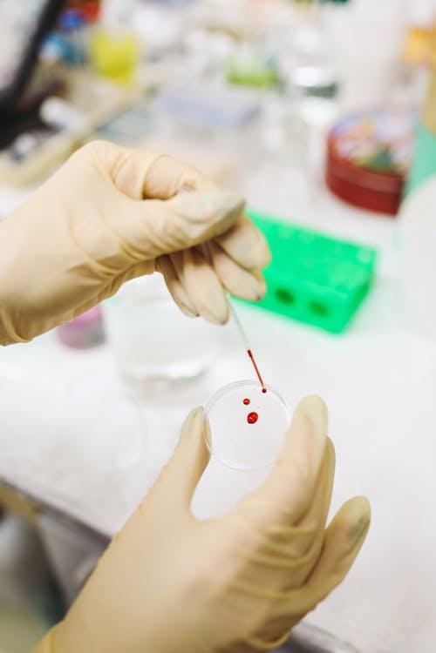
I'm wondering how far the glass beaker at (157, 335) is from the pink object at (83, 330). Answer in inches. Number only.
2.3
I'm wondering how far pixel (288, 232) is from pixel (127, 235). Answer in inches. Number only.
8.0
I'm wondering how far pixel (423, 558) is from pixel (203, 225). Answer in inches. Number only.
9.2
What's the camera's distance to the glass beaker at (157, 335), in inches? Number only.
24.7
